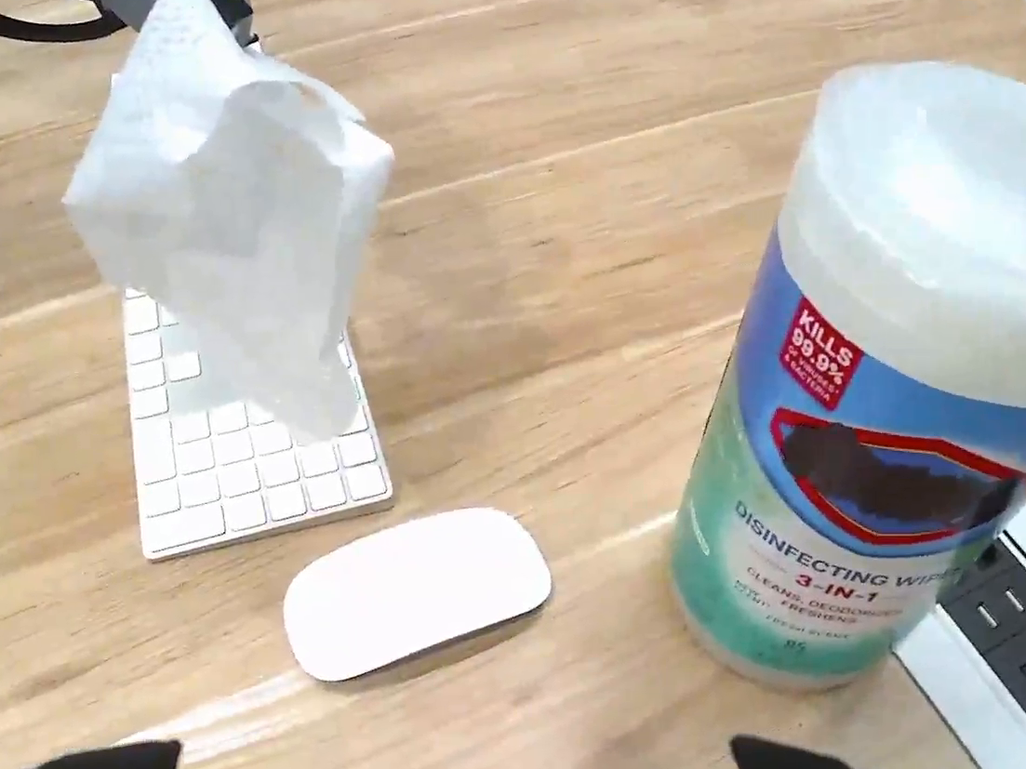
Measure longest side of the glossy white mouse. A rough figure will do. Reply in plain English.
I'd say 11 centimeters.

